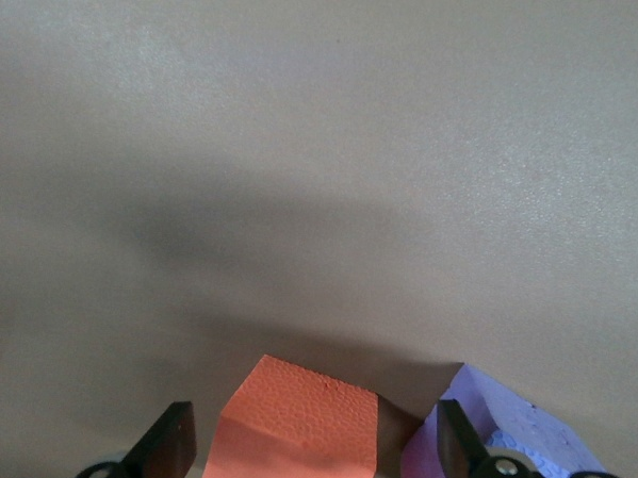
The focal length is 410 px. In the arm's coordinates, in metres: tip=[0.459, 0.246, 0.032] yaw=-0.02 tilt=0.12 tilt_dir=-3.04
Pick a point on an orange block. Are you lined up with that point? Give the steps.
Orange block: at (303, 437)
Spot straight below the gripper: (316, 407)
Error right in the image: about -0.002 m
Error up in the image: about -0.001 m
Image right, in the arm's axes = (cos(yaw), sin(yaw)) = (cos(-0.02), sin(-0.02)) = (1.000, -0.020)
Image up, in the arm's axes = (-sin(yaw), cos(yaw)) = (0.020, 1.000)
Move = error right * image right + error up * image up = -0.002 * (1.000, -0.020) + (-0.001) * (0.020, 1.000) = (-0.002, -0.001) m
Goal = tip + move = (0.459, 0.246) + (-0.002, -0.001) = (0.457, 0.245) m
Length of the move = sqrt((-0.002)^2 + (-0.001)^2) = 0.002 m
Lined up (within 0.02 m)? 0.002 < 0.02, so yes
